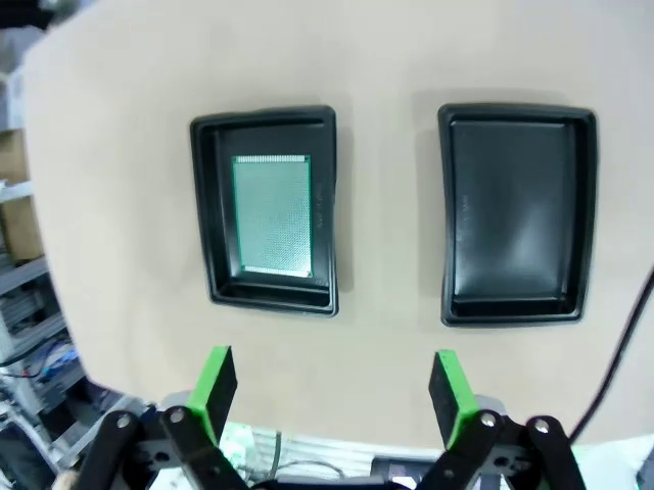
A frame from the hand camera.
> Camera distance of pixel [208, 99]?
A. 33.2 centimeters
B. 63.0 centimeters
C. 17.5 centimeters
A
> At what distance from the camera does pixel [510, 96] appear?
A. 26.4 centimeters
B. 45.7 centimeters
A
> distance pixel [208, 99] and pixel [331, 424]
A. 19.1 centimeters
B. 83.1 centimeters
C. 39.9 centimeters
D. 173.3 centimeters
C
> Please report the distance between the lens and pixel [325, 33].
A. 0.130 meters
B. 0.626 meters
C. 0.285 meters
C
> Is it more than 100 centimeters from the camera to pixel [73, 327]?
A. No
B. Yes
A
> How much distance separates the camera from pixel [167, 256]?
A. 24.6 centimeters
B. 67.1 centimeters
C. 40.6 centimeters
C
